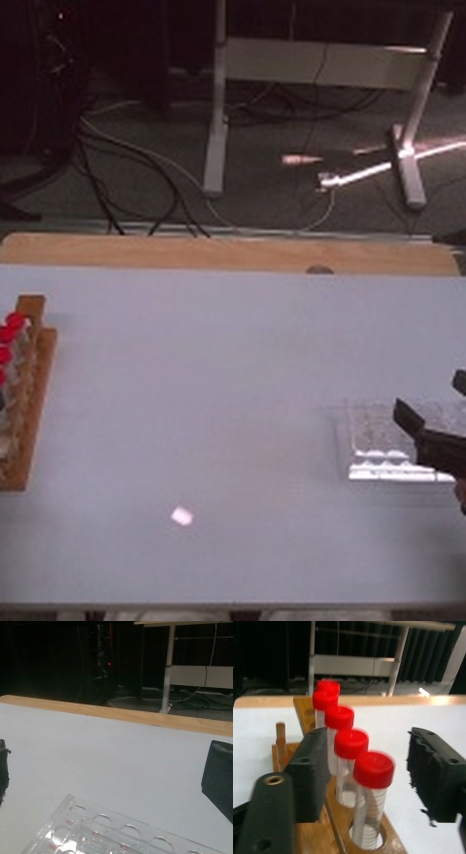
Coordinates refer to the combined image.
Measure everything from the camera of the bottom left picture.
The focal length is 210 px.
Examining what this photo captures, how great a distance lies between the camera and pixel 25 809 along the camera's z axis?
0.268m

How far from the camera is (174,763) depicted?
0.347 metres

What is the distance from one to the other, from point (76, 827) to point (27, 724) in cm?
36.4

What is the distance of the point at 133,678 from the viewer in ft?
5.992

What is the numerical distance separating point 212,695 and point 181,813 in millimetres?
2032

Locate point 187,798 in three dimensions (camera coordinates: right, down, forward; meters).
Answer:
(0.090, 0.078, 0.288)

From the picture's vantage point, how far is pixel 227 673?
154.5 centimetres

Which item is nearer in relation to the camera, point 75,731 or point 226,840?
point 226,840

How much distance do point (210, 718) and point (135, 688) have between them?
0.619 m

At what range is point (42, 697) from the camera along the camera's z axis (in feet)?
5.483

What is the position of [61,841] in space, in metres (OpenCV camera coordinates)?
(-0.043, 0.081, 0.159)

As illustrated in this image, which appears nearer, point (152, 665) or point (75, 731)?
point (75, 731)

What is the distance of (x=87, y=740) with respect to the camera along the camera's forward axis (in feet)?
1.329

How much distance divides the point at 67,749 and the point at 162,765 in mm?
168

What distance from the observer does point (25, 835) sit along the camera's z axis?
0.779 feet

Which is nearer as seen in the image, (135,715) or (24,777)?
(24,777)

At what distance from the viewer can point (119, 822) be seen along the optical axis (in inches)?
6.98

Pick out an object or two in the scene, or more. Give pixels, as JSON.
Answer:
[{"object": "clear plastic well plate", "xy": [106, 835]}]
